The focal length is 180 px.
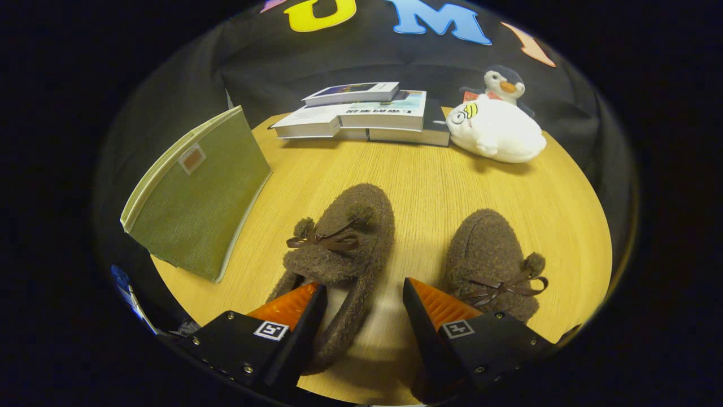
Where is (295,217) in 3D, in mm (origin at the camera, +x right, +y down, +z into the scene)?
(-104, 11, 256)

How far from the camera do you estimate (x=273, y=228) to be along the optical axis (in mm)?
249

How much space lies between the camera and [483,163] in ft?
0.867

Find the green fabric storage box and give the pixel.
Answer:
(197,198)

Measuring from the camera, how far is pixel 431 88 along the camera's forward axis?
0.489m

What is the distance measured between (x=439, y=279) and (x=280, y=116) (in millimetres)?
770

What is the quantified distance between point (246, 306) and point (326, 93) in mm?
544

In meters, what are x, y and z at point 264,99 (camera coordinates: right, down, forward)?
(-0.493, -0.615, 0.635)

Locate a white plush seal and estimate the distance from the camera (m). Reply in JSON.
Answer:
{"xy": [497, 133], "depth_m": 0.212}

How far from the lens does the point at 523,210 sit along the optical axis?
0.199 meters

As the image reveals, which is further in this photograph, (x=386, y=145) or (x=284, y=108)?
(x=284, y=108)

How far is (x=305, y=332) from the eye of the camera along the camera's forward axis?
78 mm

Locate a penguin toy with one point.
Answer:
(504,83)

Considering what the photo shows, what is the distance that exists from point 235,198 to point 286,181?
0.103 m

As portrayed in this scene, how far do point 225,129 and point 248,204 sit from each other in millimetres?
155

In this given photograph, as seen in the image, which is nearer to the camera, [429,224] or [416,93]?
[429,224]

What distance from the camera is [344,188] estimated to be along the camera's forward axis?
277mm

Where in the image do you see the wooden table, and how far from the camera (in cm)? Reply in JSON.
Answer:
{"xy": [429, 175], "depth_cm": 26.6}

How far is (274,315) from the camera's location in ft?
0.270

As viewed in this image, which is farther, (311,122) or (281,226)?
(311,122)

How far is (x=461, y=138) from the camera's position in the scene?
26.4 cm
